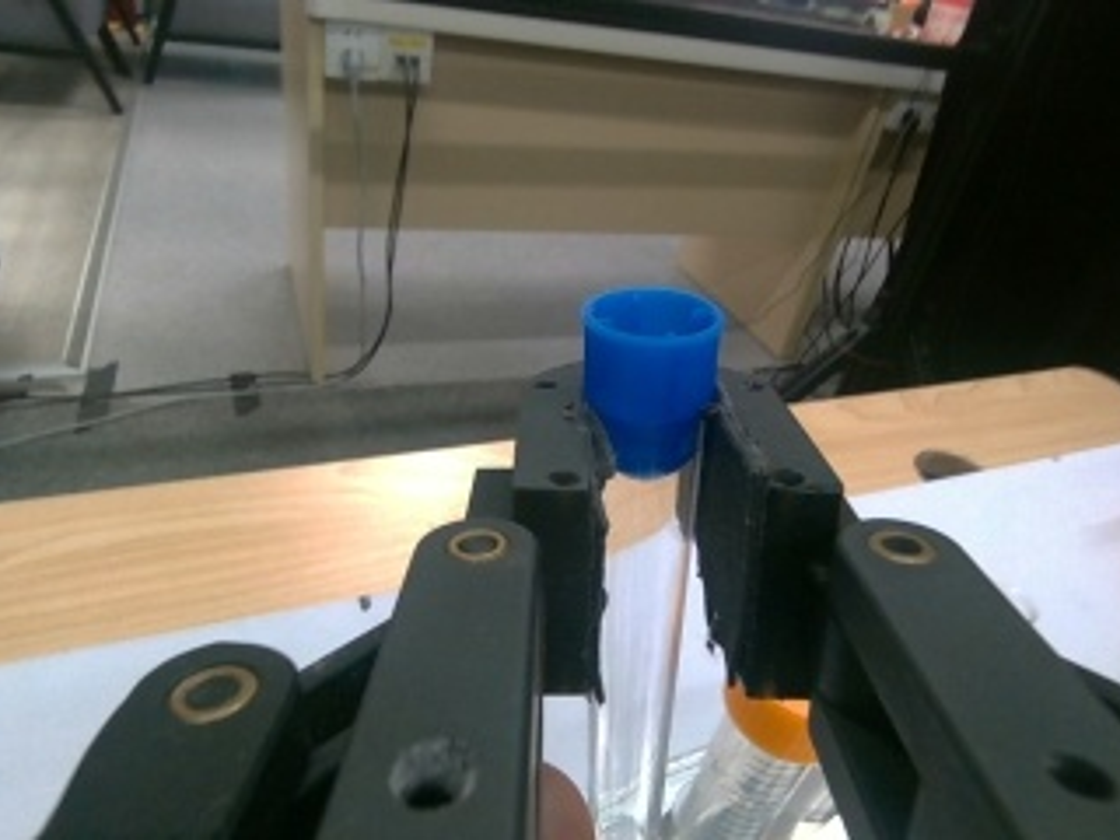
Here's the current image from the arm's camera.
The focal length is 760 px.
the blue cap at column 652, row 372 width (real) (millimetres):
17
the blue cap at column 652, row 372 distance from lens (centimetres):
9.4
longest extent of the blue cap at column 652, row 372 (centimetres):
2.7
